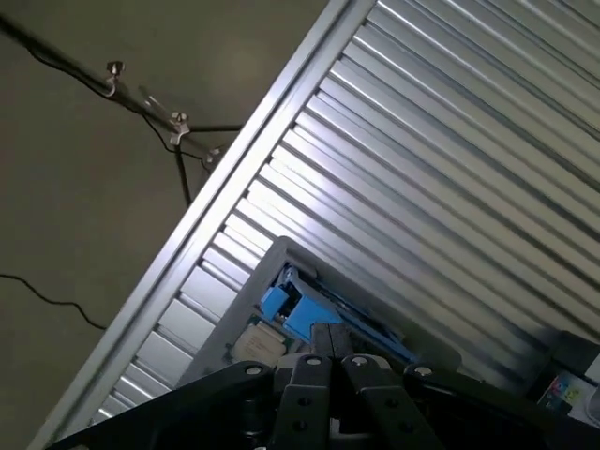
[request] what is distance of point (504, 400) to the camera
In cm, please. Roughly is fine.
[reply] The distance between the lens and point (504, 400) is 9 cm.
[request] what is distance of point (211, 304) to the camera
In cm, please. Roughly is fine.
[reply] The distance between the lens and point (211, 304) is 36 cm.
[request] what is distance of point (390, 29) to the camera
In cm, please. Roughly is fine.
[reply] The distance between the lens and point (390, 29) is 36 cm.
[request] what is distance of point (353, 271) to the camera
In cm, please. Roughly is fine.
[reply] The distance between the lens and point (353, 271) is 36 cm.
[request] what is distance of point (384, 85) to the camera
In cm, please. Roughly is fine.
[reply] The distance between the lens and point (384, 85) is 36 cm.
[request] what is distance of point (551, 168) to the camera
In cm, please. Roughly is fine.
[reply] The distance between the lens and point (551, 168) is 36 cm.
